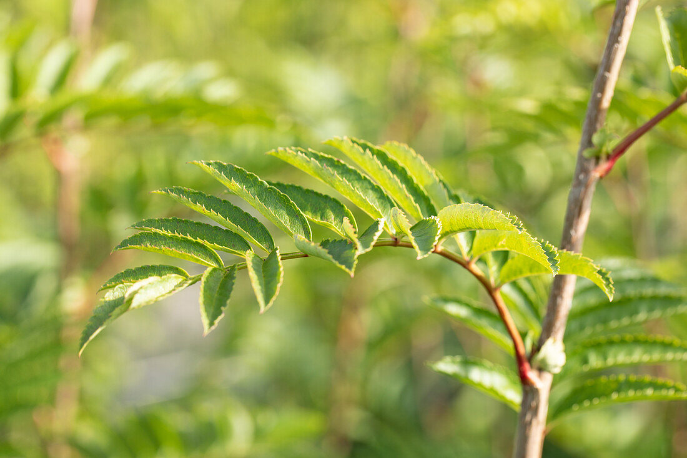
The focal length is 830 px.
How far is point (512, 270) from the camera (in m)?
0.29
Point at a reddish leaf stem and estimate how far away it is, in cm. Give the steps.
Location: (498, 304)
Opposite edges: (396, 239), (538, 385)
Apparent span = √((538 - 396)² + (385 - 239)²) = 204 px
Real span ≈ 6.8 cm
Depth = focal length · real span / apparent span = 830 · 6.8 / 204 = 27.7 cm
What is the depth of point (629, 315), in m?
0.32
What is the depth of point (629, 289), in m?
0.33
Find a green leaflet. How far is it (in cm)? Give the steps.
Location: (340, 179)
Opposite edges: (278, 148), (390, 210)
Apparent span = √((390 - 278)² + (210 - 148)²) = 128 px
Real span ≈ 4.2 cm
Depth = focal length · real span / apparent span = 830 · 4.2 / 128 = 27.2 cm
